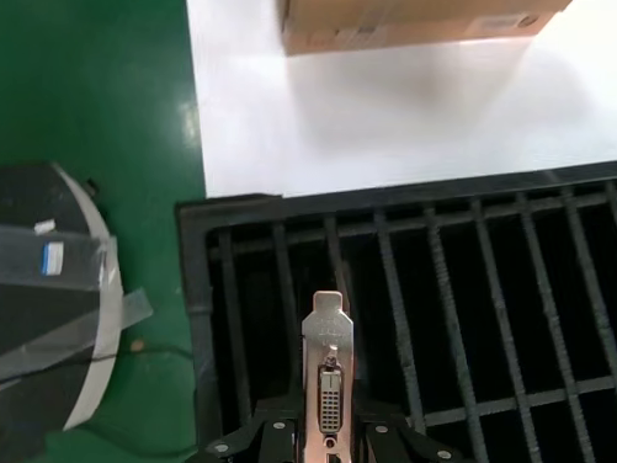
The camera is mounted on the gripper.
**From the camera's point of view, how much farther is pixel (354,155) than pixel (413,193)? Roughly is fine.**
0.16 m

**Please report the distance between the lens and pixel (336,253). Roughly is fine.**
0.35 m

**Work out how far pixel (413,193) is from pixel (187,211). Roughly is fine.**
0.16 m

